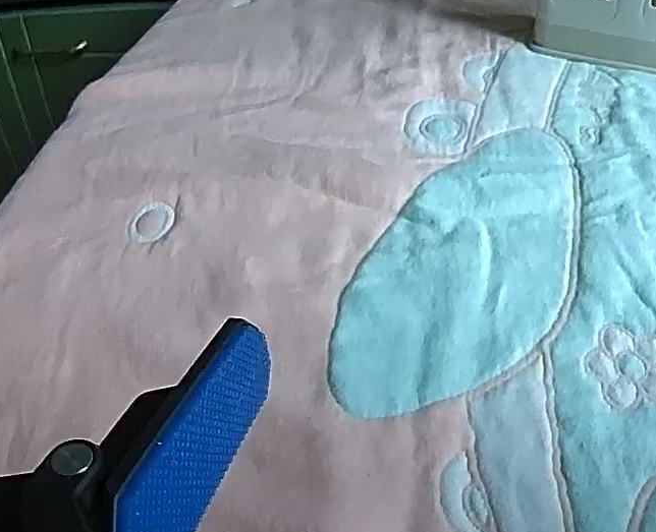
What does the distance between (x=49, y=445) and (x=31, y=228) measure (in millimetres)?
137

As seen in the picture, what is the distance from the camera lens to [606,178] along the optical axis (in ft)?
0.986

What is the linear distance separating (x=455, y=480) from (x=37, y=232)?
0.247m

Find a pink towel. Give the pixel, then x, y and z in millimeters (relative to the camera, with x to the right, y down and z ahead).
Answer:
[273,201], at (-28, -31, 318)

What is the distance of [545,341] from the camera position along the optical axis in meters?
0.242

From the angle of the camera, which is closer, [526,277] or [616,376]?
[616,376]

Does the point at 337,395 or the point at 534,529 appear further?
the point at 337,395

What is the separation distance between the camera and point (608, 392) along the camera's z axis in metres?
0.221

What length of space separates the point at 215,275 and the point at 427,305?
97 millimetres

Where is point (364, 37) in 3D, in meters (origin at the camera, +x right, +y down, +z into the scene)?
(0.022, -0.164, 0.434)

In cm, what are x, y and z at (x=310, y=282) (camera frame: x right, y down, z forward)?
(-0.8, 0.7, 27.9)

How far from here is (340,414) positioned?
0.762ft

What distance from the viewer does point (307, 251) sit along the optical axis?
0.958ft

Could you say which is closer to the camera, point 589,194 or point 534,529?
point 534,529

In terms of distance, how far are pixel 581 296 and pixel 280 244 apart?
0.455 ft

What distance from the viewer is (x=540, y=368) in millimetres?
234

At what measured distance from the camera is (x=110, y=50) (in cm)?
74.0

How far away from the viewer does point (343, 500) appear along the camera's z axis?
208 mm
